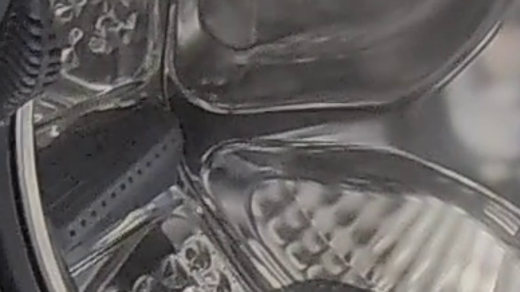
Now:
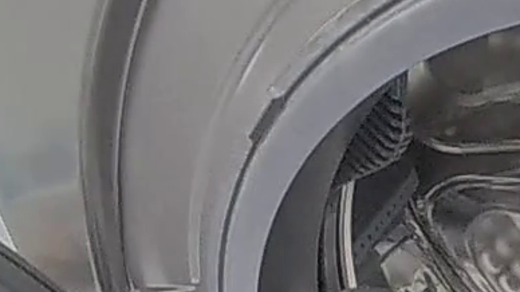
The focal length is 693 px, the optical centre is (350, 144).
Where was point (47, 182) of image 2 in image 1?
out of view
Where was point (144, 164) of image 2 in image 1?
out of view
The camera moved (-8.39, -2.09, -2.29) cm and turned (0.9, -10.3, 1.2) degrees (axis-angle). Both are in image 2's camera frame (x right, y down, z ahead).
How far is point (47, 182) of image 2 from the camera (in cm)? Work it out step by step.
Match in image 1: out of view, so can't triangulate
Depth by eye ≈ 30.6 cm
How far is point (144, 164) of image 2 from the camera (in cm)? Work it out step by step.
Match in image 1: out of view, so can't triangulate
Depth by eye ≈ 26.9 cm
